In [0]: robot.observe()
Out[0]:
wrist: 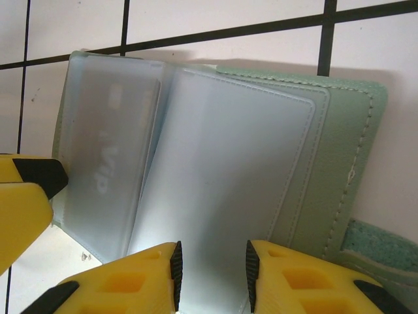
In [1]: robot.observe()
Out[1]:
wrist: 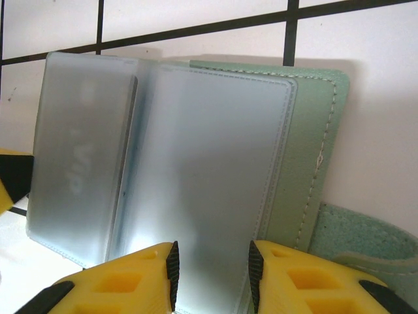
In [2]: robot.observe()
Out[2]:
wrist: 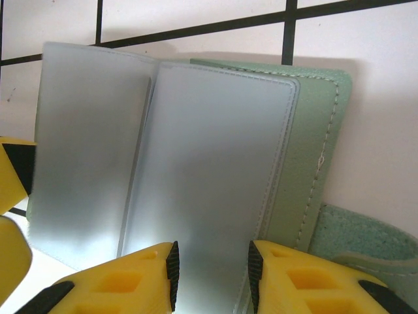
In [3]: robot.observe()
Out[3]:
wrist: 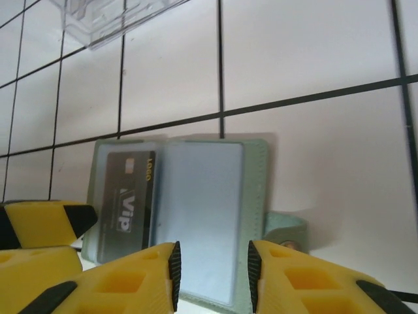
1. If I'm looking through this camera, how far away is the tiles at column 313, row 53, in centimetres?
14.7 centimetres
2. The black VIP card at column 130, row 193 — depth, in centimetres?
19.1 centimetres
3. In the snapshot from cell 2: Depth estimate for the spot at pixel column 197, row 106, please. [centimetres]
9.7 centimetres
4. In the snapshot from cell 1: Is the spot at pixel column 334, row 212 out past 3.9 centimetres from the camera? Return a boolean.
true
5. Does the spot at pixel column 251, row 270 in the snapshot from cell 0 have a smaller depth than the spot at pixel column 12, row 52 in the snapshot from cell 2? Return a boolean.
true
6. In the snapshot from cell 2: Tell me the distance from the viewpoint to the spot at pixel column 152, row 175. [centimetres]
10.8 centimetres
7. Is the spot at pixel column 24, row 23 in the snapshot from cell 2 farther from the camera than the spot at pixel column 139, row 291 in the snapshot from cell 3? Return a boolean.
true
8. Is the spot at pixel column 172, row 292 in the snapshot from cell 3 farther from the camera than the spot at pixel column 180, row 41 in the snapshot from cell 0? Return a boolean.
false
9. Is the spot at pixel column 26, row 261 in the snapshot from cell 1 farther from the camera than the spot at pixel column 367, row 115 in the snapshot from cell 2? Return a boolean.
true
